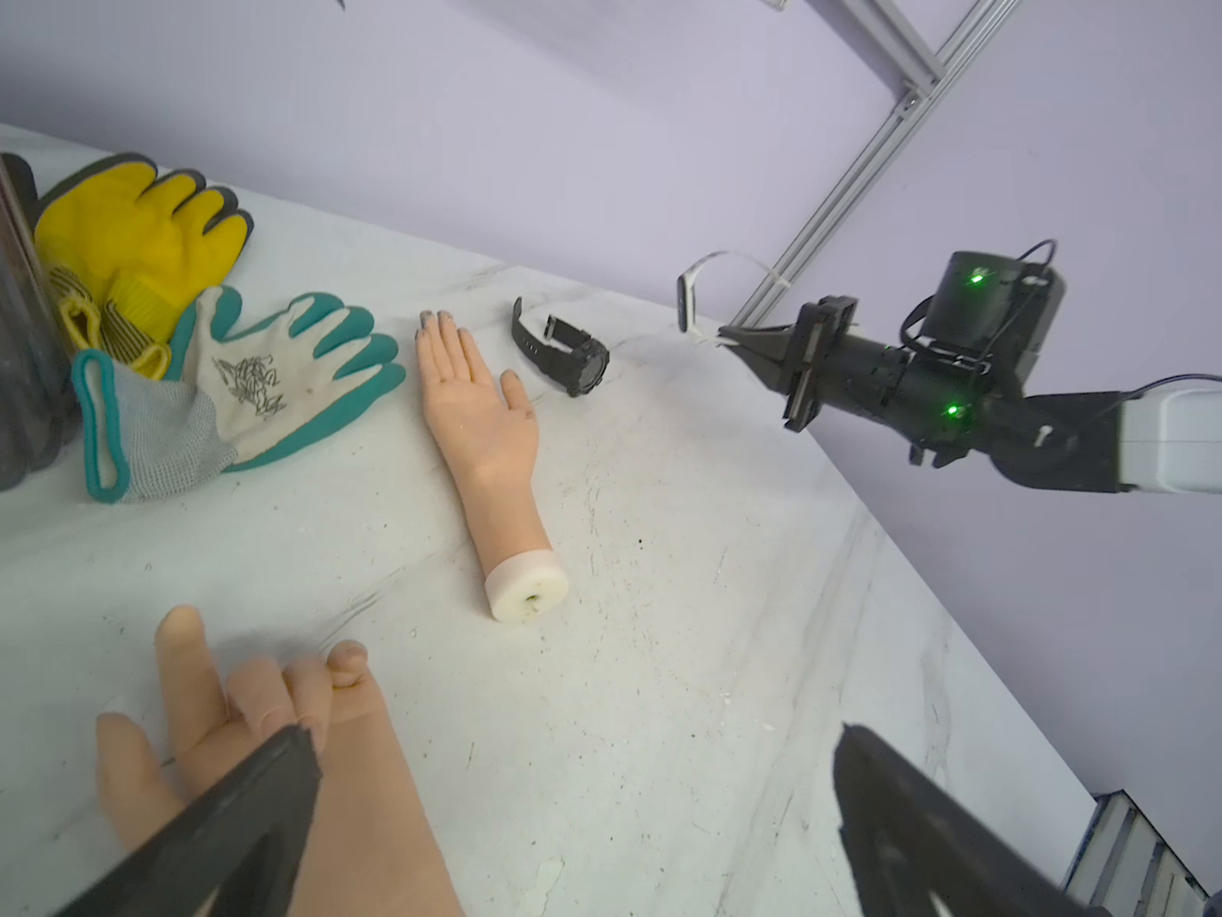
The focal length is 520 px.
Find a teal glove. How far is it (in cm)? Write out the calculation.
Pixel: (258, 390)
Opposite edges: (85, 426), (371, 332)
Apparent size = √((371 − 85)² + (426 − 332)²) = 301 px
Real size ≈ 18.2 cm
Distance = focal length × real size / apparent size = 520 × 18.2 / 301 = 31.4 cm
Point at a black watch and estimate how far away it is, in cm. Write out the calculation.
Pixel: (579, 367)
Opposite edges: (511, 322), (601, 379)
Apparent size = √((601 − 511)² + (379 − 322)²) = 107 px
Real size ≈ 10.1 cm
Distance = focal length × real size / apparent size = 520 × 10.1 / 107 = 49.1 cm
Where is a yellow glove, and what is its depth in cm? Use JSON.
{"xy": [138, 238], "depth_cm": 34.2}
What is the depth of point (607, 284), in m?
0.76
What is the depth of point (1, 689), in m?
0.20
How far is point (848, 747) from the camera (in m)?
0.09
